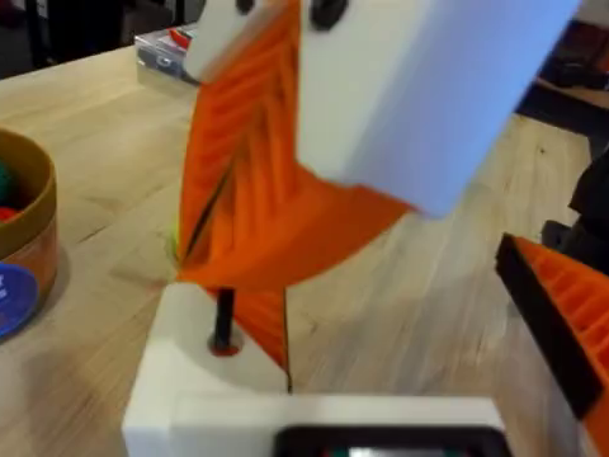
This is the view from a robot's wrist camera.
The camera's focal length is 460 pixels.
Input: ok so the spot at <156, 258> and the spot at <300, 114>, which one is further away from the camera in this shot
[a] the spot at <156, 258>
[b] the spot at <300, 114>
Output: [a] the spot at <156, 258>
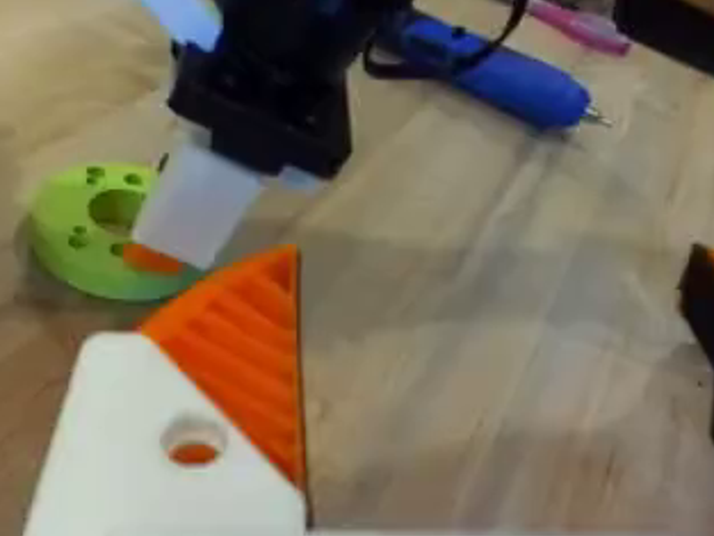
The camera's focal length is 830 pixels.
Input: ok so the spot at <17, 249> and the spot at <240, 71>, which one is further away from the camera in this shot
[a] the spot at <17, 249>
[b] the spot at <240, 71>
Output: [a] the spot at <17, 249>
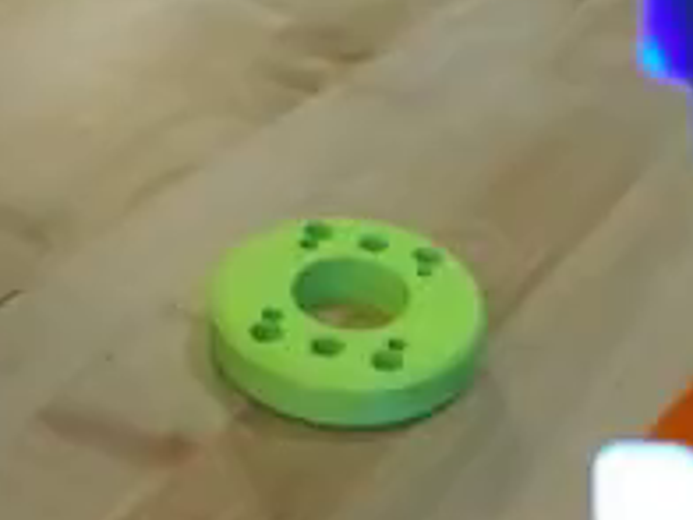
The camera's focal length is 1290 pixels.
Input: ok so the spot at <33, 164> and the spot at <556, 412>, which one is further away from the camera in this shot
[a] the spot at <556, 412>
[b] the spot at <33, 164>
Output: [b] the spot at <33, 164>
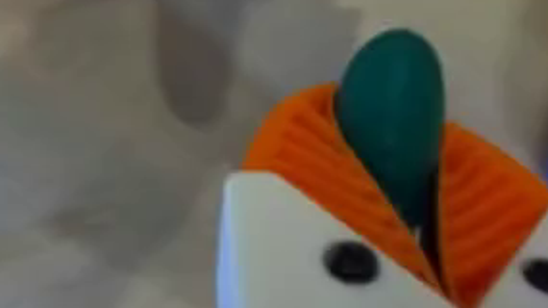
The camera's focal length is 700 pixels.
Input: ok so the spot at <473, 151> and the spot at <177, 31>, which one is further away from the camera in this shot
[a] the spot at <177, 31>
[b] the spot at <473, 151>
Output: [a] the spot at <177, 31>
